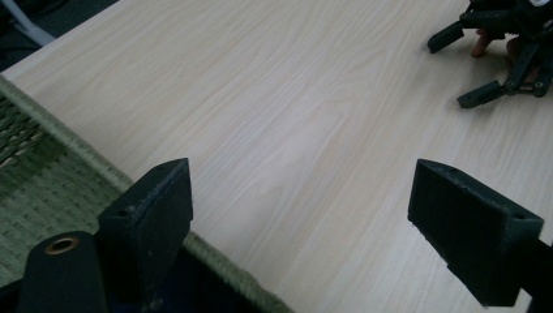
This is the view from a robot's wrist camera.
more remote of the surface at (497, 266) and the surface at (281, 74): The surface at (281, 74).
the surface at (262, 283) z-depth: 24.1 cm.
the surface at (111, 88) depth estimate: 33.9 cm.
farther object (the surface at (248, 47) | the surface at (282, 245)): The surface at (248, 47).
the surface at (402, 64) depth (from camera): 36.4 cm.
